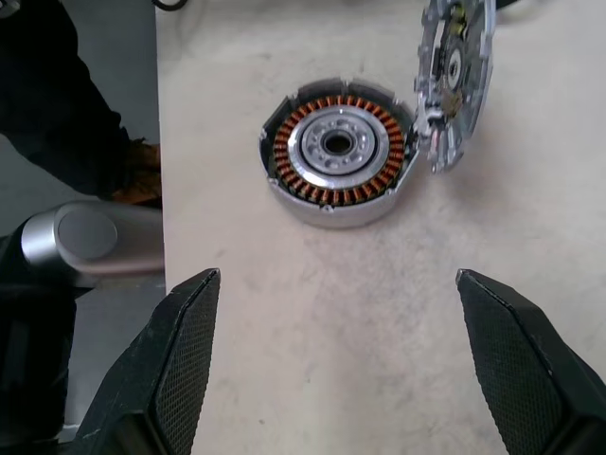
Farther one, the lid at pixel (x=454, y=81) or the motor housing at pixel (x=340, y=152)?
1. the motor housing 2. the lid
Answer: 1
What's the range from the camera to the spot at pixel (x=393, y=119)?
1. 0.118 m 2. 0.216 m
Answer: 2
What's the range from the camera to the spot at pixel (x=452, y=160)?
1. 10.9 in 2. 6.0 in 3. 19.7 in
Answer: 2
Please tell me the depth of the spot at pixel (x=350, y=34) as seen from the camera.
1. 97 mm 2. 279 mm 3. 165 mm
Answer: 2
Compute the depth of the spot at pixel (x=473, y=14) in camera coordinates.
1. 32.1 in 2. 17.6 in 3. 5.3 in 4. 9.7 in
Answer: 3
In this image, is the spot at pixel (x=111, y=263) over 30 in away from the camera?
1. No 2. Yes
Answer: 1
